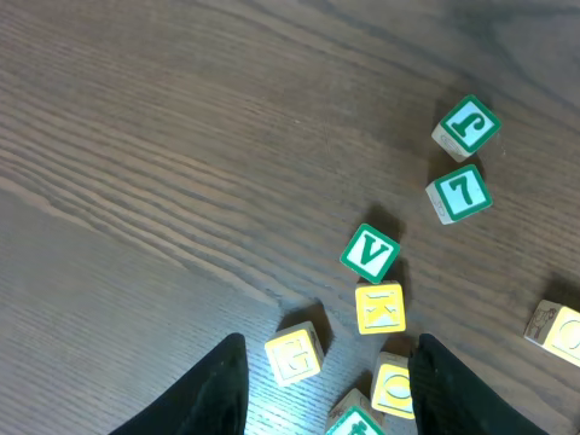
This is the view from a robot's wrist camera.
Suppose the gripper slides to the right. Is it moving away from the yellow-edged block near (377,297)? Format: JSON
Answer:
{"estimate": false}
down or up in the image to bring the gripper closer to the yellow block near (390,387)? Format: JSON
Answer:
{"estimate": "down"}
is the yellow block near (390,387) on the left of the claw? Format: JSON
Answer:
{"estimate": false}
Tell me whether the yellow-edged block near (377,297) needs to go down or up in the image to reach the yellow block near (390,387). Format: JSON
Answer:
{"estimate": "down"}
